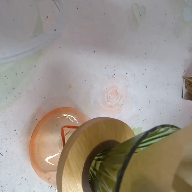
Which is at less depth: the spot at (63, 7) or the spot at (24, 8)? The spot at (24, 8) is nearer.
What is the direct line distance between the spot at (37, 103) and the spot at (24, 8)? Roughly is fine. roughly 5 inches
What distance is the spot at (65, 179) from the camera at? Roughly is fine. The camera is 5 inches from the spot at (65, 179).
